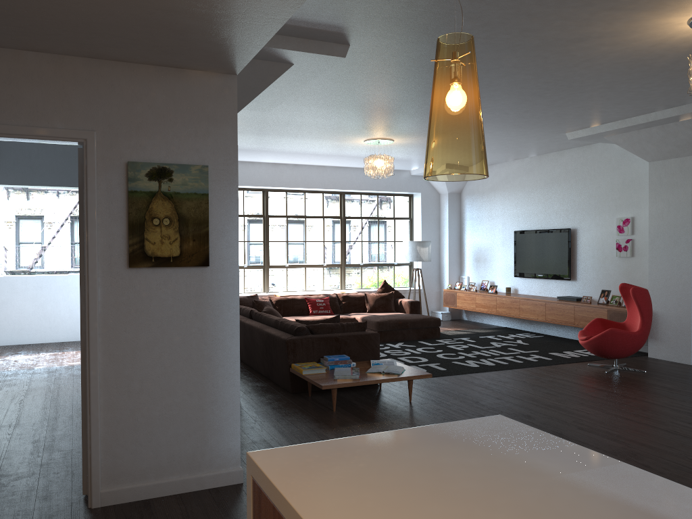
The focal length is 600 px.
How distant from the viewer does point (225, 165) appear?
3631 millimetres

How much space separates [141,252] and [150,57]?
3.56 ft

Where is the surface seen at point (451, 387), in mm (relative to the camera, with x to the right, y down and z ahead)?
(1091, 1322, 6185)

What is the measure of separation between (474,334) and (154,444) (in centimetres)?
717

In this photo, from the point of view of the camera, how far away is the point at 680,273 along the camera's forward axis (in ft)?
24.3

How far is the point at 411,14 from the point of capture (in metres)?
3.98

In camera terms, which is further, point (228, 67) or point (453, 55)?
point (228, 67)

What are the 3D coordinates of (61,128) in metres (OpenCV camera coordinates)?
(-1.54, -0.71, 3.25)

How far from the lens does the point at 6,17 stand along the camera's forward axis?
273 centimetres

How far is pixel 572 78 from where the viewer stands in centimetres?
549

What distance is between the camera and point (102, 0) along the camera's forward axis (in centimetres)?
255

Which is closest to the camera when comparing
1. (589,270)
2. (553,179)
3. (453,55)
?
(453,55)

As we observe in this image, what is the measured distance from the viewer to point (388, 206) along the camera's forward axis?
12202 mm

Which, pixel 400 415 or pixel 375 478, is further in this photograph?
pixel 400 415

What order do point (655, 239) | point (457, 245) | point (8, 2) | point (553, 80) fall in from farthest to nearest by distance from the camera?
point (457, 245) > point (655, 239) > point (553, 80) > point (8, 2)

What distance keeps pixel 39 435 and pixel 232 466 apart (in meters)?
1.96

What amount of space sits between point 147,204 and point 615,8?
3204mm

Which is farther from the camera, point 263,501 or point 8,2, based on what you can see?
point 8,2

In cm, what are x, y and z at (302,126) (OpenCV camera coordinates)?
(-55, -169, 760)

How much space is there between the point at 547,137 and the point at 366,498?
7.92 m

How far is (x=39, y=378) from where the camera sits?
6722mm

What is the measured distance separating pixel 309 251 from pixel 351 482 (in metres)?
10.0

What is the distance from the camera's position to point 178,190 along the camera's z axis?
349 cm
